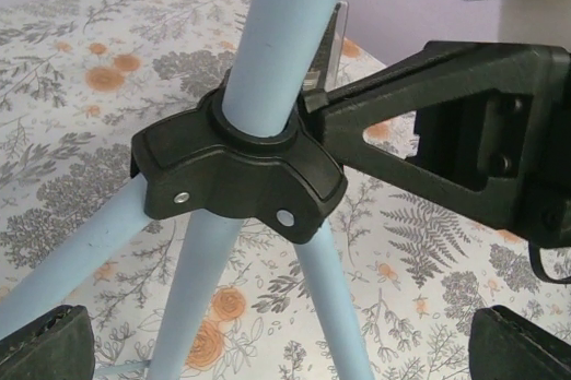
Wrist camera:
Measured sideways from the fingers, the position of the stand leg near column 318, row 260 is 1.2 centimeters right.
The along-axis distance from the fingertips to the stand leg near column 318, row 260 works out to 5.4 centimeters.
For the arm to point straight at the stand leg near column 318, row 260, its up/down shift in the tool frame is 2.2 centimeters down.
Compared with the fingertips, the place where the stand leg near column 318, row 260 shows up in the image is higher.
